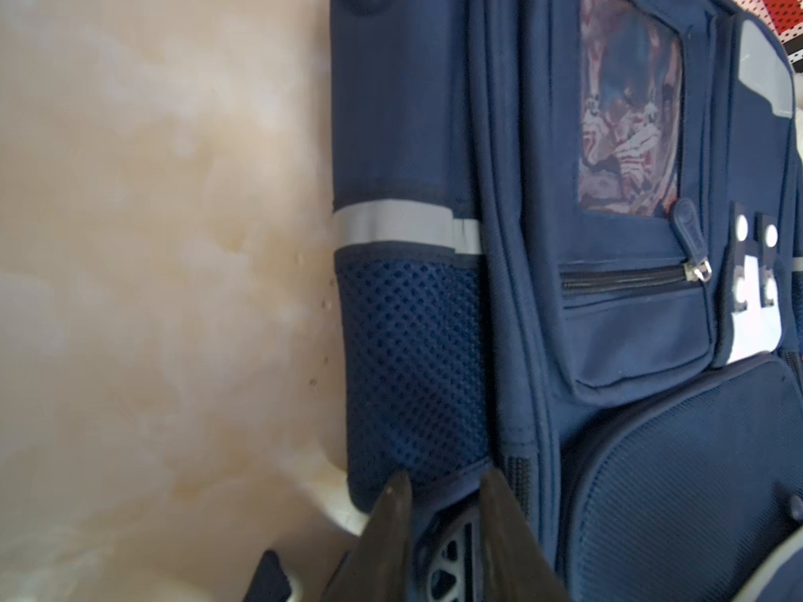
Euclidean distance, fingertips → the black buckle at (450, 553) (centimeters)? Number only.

1.5

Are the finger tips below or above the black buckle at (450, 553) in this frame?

above

